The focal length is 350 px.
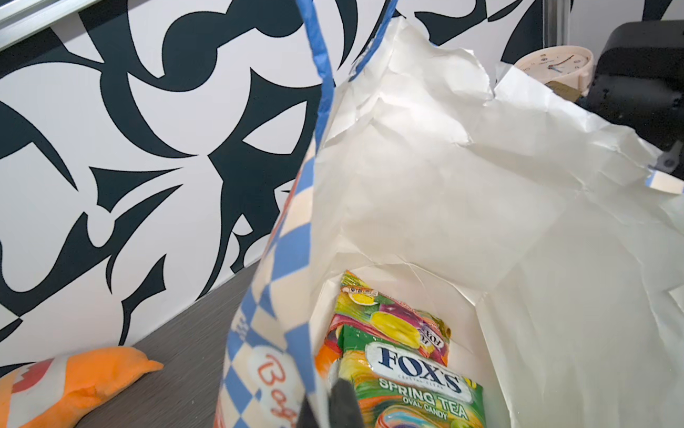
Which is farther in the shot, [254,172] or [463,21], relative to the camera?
[463,21]

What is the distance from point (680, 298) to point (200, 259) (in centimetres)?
56.1

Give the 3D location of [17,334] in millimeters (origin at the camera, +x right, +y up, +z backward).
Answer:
(-461, -158, -484)

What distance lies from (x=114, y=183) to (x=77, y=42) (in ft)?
0.55

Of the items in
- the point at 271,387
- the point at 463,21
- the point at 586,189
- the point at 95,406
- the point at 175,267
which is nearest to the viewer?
the point at 271,387

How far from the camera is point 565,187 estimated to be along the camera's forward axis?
0.21m

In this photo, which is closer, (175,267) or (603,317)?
(603,317)

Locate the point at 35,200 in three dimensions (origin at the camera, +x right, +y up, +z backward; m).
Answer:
(-0.395, 0.017, -0.435)

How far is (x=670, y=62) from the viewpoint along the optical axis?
0.21 m

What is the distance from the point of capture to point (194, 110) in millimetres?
487

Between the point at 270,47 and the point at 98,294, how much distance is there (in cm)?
42.9

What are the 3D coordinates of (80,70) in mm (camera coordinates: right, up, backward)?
(-317, 162, -406)

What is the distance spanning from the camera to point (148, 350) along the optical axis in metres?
0.52

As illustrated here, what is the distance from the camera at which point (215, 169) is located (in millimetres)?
533

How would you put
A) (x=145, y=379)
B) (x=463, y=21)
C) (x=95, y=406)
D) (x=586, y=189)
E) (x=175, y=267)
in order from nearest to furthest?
(x=586, y=189) → (x=95, y=406) → (x=145, y=379) → (x=175, y=267) → (x=463, y=21)

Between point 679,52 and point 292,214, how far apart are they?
247mm

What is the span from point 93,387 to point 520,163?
526mm

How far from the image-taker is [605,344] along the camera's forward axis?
0.21 meters

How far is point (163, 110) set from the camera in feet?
1.53

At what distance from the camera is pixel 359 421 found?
7.9 cm

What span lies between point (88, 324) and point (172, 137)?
0.30 m

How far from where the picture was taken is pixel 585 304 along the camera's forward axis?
22.5 centimetres

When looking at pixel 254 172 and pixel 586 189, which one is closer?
pixel 586 189
